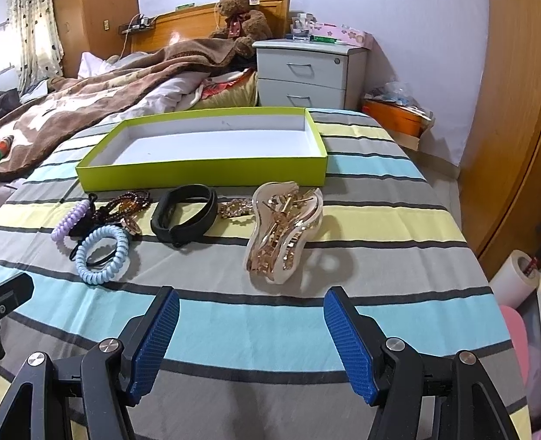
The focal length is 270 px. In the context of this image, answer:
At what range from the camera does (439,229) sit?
8.58 inches

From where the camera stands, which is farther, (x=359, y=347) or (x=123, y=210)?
(x=123, y=210)

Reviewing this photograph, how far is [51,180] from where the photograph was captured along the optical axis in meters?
0.29

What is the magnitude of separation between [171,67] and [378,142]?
0.88m

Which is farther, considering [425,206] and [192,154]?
[192,154]

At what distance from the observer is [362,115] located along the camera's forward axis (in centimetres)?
43.8

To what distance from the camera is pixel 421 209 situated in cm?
23.9

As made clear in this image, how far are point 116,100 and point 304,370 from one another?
1030 millimetres

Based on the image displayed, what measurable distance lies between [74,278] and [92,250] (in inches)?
1.25

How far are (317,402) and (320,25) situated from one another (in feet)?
4.64

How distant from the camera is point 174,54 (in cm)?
104.5

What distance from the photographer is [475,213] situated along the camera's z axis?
0.79 meters

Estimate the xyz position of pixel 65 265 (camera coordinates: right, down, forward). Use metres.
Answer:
(-0.178, 0.040, 0.181)

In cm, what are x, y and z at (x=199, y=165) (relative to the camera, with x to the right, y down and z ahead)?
(-6.7, -5.2, 24.8)

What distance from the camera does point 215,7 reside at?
1275 millimetres

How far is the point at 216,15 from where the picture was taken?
1307 mm

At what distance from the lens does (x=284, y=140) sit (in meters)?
0.34

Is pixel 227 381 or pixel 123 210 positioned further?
pixel 123 210

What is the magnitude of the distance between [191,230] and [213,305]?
63 mm

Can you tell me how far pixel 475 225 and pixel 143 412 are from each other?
3.420 feet

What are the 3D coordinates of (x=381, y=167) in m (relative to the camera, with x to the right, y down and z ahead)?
(0.133, -0.062, 0.297)

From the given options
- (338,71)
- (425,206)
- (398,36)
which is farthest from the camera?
(398,36)

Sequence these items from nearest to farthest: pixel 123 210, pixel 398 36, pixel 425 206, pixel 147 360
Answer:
pixel 147 360 < pixel 123 210 < pixel 425 206 < pixel 398 36
